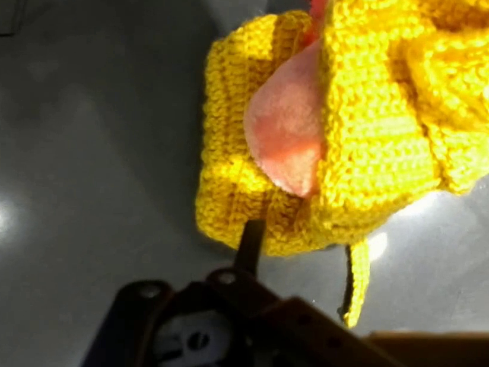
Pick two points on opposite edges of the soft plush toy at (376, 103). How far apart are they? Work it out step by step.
Actual span ≈ 14.2 cm
Edges: (283, 14), (467, 190)
Apparent span = √((467 - 283)² + (190 - 14)²) = 255 px
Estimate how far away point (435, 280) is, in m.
0.297
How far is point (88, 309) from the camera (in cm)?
29.1
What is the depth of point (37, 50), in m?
0.277
